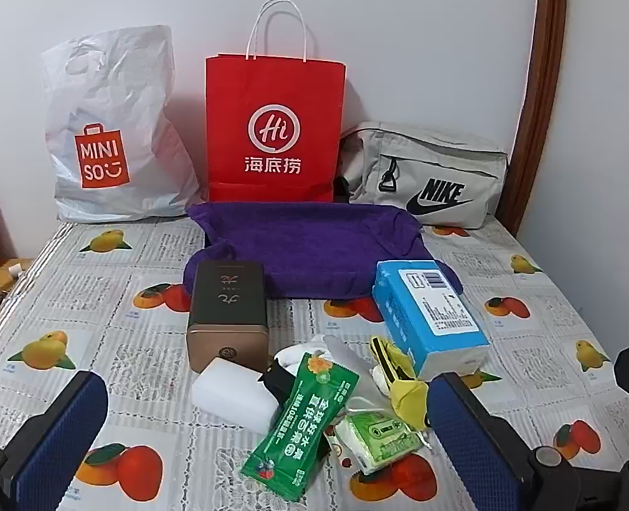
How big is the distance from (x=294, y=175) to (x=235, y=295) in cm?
32.8

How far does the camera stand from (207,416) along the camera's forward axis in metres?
0.329

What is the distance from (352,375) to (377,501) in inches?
4.64

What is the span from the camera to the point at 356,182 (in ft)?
2.333

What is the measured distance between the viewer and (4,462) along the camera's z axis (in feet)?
0.171

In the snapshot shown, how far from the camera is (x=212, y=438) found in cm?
31.1

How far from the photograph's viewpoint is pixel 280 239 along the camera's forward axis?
0.611m

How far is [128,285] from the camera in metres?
0.470

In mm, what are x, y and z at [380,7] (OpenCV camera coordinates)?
(143, -486, 632)

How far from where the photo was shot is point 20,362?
32.4cm

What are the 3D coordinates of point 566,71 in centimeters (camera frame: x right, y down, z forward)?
(59.5, -42.1, 66.7)

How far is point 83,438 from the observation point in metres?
0.080

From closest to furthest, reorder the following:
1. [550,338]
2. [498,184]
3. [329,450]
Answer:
1. [329,450]
2. [550,338]
3. [498,184]

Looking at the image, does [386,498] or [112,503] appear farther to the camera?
[386,498]

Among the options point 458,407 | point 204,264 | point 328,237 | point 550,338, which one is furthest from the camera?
point 328,237

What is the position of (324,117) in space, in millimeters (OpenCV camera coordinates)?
(20, -231, 613)

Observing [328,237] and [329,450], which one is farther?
[328,237]

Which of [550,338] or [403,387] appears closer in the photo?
[403,387]

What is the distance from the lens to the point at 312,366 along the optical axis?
0.330 m

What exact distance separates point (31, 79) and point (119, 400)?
0.677 m

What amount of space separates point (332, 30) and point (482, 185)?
0.417 m

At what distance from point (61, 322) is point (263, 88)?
0.459 metres

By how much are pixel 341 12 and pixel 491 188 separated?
45.4 cm
